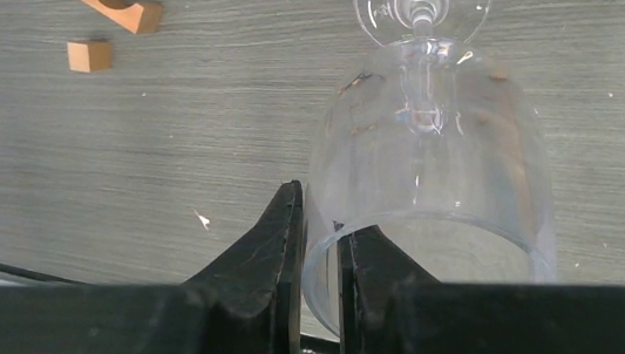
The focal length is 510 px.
foreground pick, pixel (279,100) vs pixel (52,70) ... pixel (279,100)
depth reading for pixel (48,113) (inches) ... 21
3D distance between pixel (233,35) and pixel (161,168) (inches) ... 6
pixel (161,168) camera depth (inches) ... 19
farther from viewpoint pixel (188,349) vs pixel (233,35) ... pixel (233,35)
